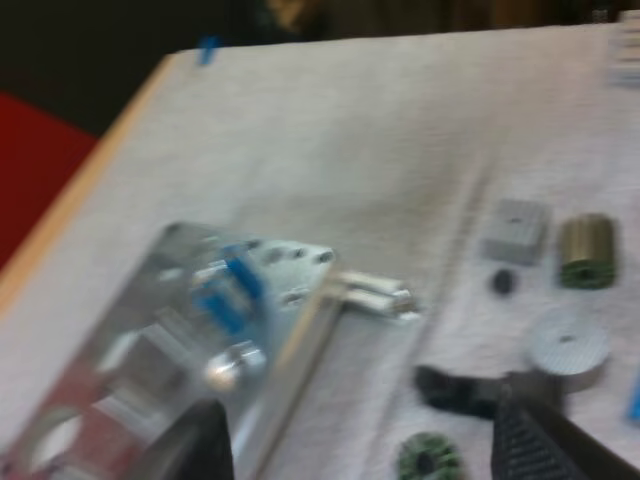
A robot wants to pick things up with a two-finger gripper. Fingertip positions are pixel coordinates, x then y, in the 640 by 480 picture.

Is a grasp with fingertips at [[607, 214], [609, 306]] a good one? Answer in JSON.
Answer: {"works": true}

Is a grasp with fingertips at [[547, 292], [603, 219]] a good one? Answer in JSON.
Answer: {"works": true}

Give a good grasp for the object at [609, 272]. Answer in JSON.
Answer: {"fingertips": [[565, 218], [634, 297]]}

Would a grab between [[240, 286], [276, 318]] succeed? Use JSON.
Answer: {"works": false, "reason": "blocked"}

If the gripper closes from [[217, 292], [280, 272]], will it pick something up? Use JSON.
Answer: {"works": false, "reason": "blocked"}

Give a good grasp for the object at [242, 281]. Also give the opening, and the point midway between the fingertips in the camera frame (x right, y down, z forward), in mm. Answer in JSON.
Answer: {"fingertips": [[244, 295], [259, 266]], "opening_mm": 26, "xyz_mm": [-58, 22, 441]}

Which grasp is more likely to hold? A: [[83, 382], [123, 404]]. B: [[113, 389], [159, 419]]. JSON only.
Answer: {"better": "B", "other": "finger_hits_object"}

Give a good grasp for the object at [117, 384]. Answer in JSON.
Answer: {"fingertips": [[105, 424], [166, 389]]}

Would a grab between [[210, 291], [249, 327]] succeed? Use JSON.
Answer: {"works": true}

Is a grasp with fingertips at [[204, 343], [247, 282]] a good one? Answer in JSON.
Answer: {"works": false, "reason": "blocked"}

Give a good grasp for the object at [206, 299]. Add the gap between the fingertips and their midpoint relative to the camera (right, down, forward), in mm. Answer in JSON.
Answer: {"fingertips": [[205, 316], [247, 308]], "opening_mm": 32, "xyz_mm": [-75, 44, 431]}

